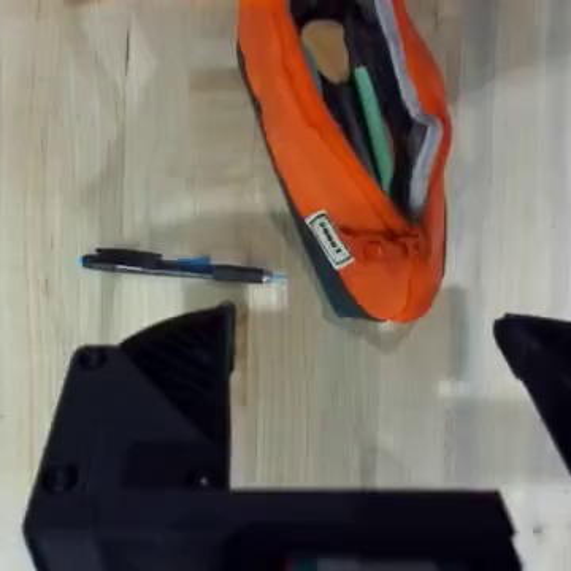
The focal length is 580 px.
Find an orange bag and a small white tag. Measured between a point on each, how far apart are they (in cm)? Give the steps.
Orange bag: at (373, 232), depth ≈ 32.0 cm
Small white tag: at (321, 224), depth ≈ 35.5 cm
Offset across the image ≈ 2.5 cm
Depth offset = 35.5 - 32.0 = 3.5 cm
Distance = sqrt(offset across the image^2 + depth offset^2) = sqrt(2.5^2 + 3.5^2) = 4.3 cm
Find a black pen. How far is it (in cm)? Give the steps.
Position in the image: (116, 260)
Opposite edges: (83, 257), (282, 274)
Span in pixels = sqrt((282 - 83)^2 + (274 - 257)^2) = 200 px
True span ≈ 14.0 cm
Distance from the camera = focal length * true span / span in pixels = 580 * 14.0 / 200 = 40.6 cm
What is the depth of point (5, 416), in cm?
42.2
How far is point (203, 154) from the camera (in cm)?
40.4
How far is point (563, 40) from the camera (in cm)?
38.1
